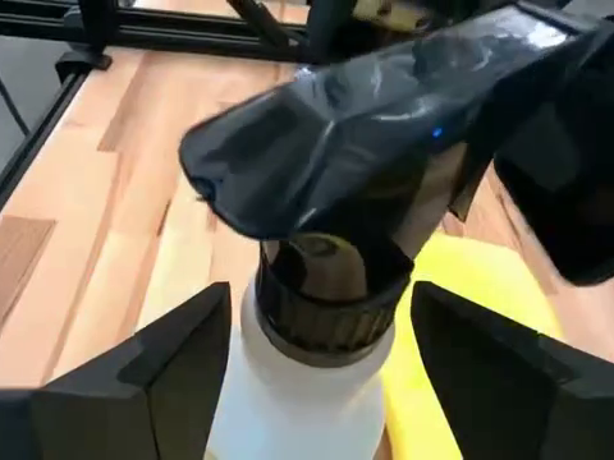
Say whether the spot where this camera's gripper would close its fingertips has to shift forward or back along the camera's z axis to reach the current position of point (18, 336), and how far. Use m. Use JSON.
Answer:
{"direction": "forward", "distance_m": 0.158}

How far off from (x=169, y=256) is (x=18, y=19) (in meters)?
0.420

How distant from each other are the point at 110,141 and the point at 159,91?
0.323 ft

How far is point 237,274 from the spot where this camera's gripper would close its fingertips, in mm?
222

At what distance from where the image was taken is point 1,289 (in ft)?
0.943

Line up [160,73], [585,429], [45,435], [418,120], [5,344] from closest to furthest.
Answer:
[45,435] < [585,429] < [418,120] < [5,344] < [160,73]

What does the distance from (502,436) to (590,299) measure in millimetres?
350

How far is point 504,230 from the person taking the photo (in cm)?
39.4

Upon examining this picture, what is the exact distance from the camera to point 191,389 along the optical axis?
0.230ft

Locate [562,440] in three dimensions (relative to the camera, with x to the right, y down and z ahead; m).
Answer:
(0.035, 0.029, 0.058)

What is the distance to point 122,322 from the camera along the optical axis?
284 millimetres

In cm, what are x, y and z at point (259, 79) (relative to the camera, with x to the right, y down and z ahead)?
(-6.0, -18.5, 50.6)

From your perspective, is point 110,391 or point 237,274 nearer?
point 110,391

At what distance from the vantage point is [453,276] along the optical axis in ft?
1.155

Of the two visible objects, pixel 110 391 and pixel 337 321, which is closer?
pixel 110 391

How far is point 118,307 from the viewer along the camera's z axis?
291 millimetres

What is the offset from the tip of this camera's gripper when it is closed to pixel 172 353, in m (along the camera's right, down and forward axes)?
(-0.027, 0.000, -0.046)

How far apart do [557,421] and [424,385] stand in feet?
0.769

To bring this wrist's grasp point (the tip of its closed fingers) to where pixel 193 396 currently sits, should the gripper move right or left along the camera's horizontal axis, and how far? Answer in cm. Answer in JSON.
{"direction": "left", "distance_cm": 2.6}

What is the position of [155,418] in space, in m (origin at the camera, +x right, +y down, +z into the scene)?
(-0.021, 0.026, 0.056)

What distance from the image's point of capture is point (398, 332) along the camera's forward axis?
0.299 metres

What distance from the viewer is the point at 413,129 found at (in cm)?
7.6

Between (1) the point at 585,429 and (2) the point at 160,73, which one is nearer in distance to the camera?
(1) the point at 585,429

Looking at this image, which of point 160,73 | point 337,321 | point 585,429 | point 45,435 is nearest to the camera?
point 45,435

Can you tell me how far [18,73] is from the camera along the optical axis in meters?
0.485

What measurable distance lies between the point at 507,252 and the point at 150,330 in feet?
1.209

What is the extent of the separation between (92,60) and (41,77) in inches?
2.78
